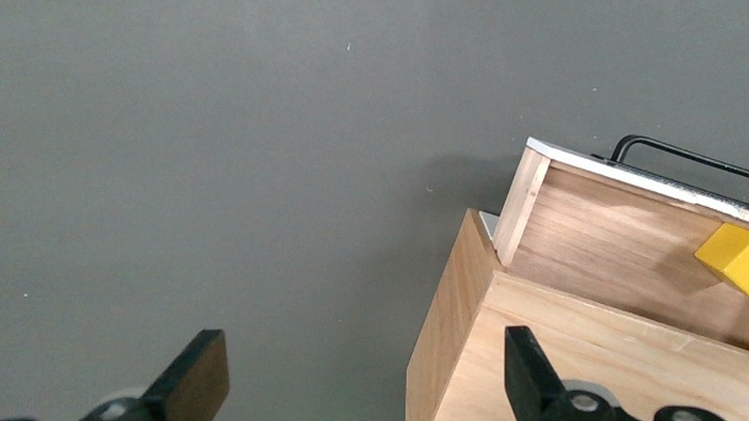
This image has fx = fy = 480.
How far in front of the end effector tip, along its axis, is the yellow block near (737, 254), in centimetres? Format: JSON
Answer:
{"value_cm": 27.8}
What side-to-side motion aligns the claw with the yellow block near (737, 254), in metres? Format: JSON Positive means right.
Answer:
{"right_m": 0.328}
